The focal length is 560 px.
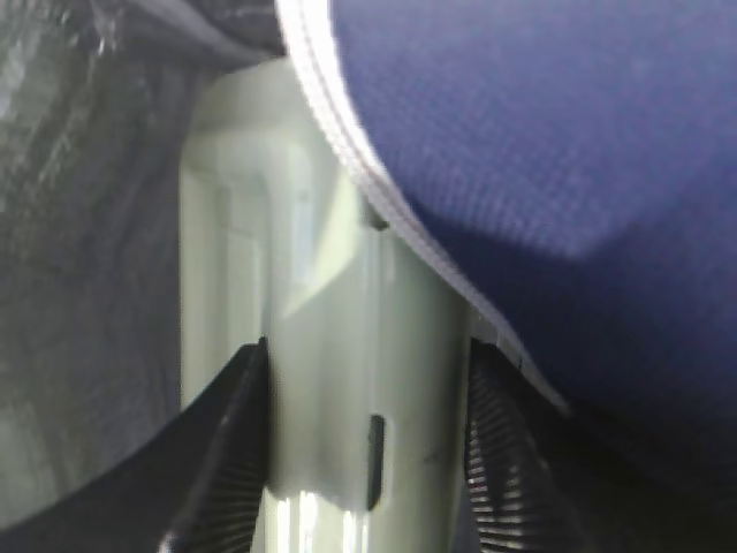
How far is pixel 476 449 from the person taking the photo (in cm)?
10.2

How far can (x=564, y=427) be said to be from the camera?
8.3cm

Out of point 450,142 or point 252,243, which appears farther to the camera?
point 252,243

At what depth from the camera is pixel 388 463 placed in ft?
0.324

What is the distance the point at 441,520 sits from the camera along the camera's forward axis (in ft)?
0.346

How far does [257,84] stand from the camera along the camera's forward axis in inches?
4.74

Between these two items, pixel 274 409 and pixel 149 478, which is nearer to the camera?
pixel 149 478

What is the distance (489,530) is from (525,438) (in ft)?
0.084

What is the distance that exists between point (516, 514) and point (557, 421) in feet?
0.049

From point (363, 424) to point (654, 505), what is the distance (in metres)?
0.046

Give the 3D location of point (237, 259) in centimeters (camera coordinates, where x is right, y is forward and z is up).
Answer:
(-3.0, 12.7, -0.1)

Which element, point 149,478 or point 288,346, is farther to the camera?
point 288,346

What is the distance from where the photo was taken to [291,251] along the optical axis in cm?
10.1

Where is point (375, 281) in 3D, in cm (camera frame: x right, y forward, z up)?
(0.1, 9.4, -0.4)

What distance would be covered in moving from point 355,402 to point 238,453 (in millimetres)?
21

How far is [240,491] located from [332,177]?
52 mm

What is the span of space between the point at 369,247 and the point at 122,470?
4.7 centimetres

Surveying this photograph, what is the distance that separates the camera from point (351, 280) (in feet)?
0.312

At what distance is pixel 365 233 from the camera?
94 mm

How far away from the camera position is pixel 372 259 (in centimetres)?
9.4

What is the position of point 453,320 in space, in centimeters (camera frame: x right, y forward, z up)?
(1.5, 10.3, -1.2)
